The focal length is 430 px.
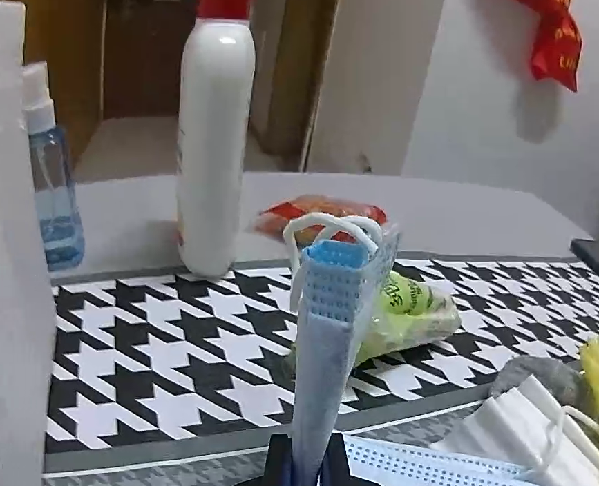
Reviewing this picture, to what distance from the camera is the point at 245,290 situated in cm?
24.8

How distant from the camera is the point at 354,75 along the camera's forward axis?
164.8 cm

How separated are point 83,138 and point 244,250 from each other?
276.1 centimetres

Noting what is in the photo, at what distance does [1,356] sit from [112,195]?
25.0cm

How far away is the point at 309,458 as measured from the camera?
9.8 centimetres

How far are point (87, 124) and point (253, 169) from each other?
1.30m

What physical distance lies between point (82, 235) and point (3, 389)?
0.575 feet

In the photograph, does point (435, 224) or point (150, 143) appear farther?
point (150, 143)

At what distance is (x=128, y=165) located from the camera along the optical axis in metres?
2.44

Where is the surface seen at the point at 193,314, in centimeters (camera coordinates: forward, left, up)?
(22.3, 5.8, -3.7)

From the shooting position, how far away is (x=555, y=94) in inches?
52.97

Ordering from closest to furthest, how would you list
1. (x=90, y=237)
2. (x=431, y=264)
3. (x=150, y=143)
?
(x=90, y=237) → (x=431, y=264) → (x=150, y=143)

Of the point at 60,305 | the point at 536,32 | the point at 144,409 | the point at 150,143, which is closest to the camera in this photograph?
the point at 144,409

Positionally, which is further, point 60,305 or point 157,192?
point 157,192

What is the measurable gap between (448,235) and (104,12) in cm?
364.0

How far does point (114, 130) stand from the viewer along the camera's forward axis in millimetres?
3086

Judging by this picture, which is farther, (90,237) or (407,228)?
(407,228)

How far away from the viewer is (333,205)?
0.31 metres

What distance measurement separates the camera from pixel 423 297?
0.674ft

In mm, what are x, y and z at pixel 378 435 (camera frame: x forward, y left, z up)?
(169, -35, -83)

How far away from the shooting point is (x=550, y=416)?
0.483ft

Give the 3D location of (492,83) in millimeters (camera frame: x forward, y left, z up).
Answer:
(1263, -632, 569)

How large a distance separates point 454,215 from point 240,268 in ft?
0.78
